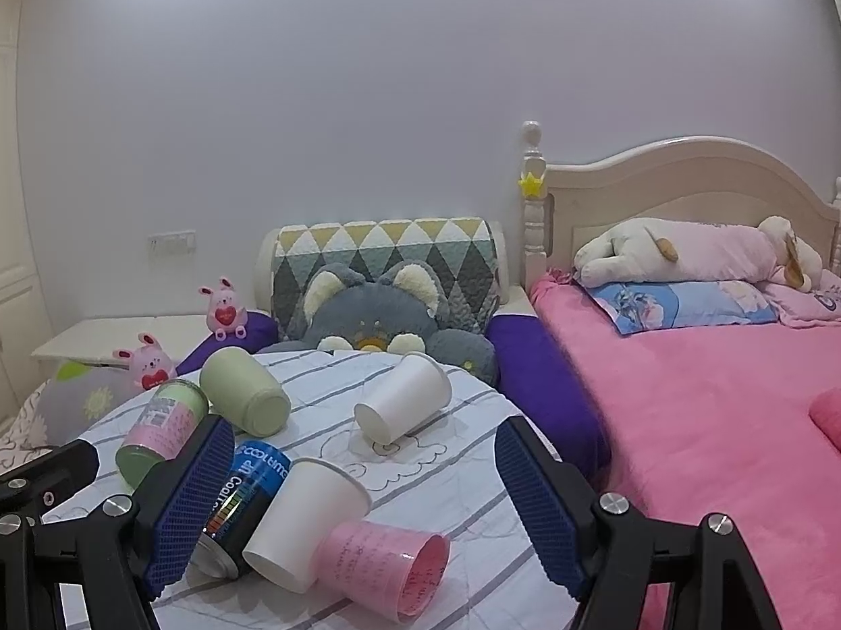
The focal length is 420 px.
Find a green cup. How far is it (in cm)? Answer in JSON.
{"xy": [240, 388], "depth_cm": 43.2}
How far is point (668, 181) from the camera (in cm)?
106.5
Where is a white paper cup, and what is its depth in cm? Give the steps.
Pixel: (416, 388)
Opposite edges: (360, 427), (442, 368)
Size in pixels = √((442 - 360)² + (427 - 368)²) = 101 px
Real size ≈ 10.4 cm
Depth = focal length × real size / size in pixels = 420 × 10.4 / 101 = 43.2 cm
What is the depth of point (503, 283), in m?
1.144
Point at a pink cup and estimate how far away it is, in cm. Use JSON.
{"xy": [387, 568], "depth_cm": 21.4}
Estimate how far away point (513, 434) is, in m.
0.105
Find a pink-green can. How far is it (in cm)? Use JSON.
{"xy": [176, 407], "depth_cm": 39.5}
